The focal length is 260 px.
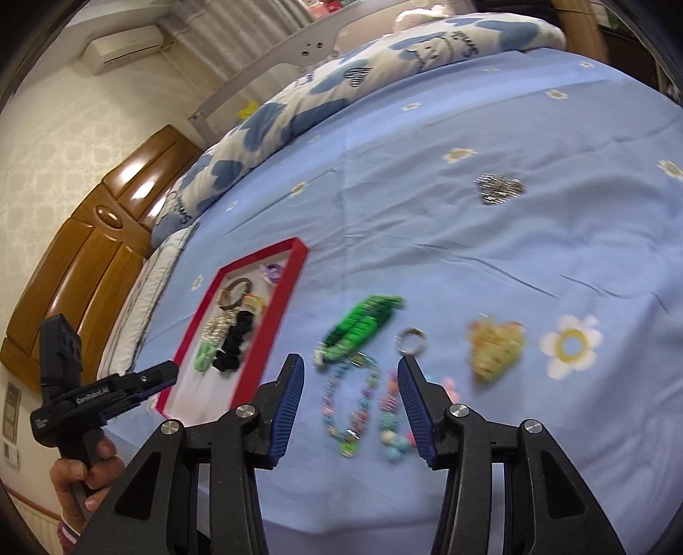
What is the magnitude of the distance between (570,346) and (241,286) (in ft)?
1.419

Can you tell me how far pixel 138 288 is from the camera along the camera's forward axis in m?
0.726

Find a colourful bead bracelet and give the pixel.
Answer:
(394, 431)

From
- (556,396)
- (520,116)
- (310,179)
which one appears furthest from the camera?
(310,179)

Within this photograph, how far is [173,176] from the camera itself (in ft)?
4.041

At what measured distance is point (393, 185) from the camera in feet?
1.116

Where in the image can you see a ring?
[412, 340]

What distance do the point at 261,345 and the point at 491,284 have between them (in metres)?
0.230

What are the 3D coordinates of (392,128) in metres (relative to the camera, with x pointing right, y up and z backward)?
(0.092, 0.339, -0.460)

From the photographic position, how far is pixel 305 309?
29.2 cm

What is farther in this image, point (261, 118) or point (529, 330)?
point (261, 118)

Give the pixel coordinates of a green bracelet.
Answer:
(363, 326)

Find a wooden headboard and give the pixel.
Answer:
(86, 238)

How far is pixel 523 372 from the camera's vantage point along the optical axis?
0.449ft

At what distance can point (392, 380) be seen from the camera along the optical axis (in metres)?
0.189

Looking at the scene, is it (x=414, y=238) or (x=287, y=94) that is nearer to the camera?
(x=414, y=238)

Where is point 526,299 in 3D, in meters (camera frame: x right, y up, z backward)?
(0.133, -0.005, -0.162)

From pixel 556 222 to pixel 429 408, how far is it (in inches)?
8.47

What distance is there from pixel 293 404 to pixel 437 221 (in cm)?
23.6

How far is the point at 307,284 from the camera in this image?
1.041ft

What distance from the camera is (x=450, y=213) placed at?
0.853ft

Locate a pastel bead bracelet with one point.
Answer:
(350,401)
